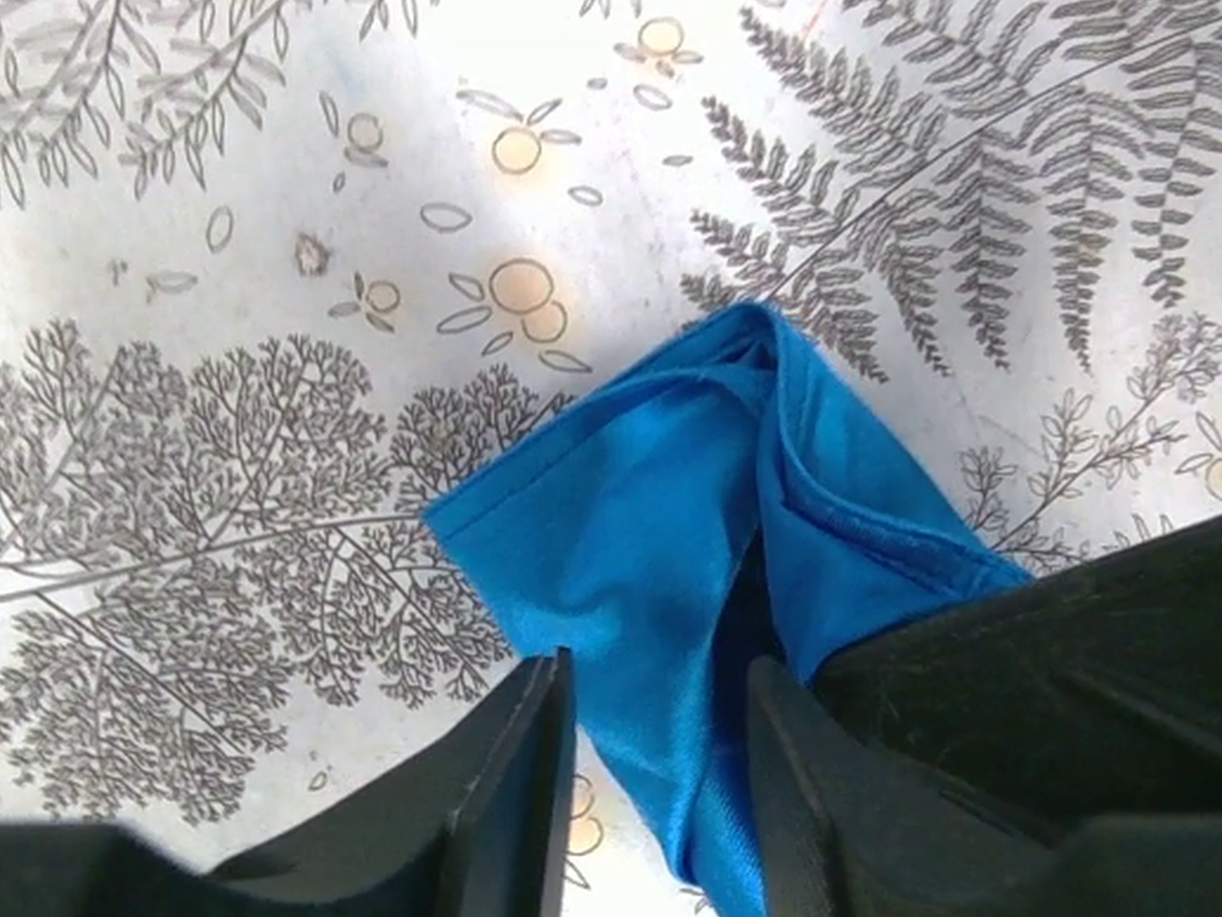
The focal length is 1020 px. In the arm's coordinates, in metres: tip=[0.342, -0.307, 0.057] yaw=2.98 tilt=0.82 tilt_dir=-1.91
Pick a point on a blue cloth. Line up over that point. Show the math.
Blue cloth: pixel (710, 528)
Spot straight below the gripper: (641, 654)
Gap right in the image ≈ 0.011 m
Gap up in the image ≈ 0.020 m
Image right, in the arm's axes = (cos(yaw), sin(yaw)) = (cos(2.98), sin(2.98)) = (-0.987, 0.161)
Image up, in the arm's axes = (-sin(yaw), cos(yaw)) = (-0.161, -0.987)
Move = gap right × image right + gap up × image up = 0.011 × (-0.987, 0.161) + 0.020 × (-0.161, -0.987) = (-0.014, -0.018) m
New position = tip + move = (0.342, -0.307) + (-0.014, -0.018) = (0.328, -0.325) m
Distance to move = √((-0.014)² + (-0.018)²) = 0.023 m
Lined up to begin with (within 0.02 m)? 0.023 ≥ 0.02, so no
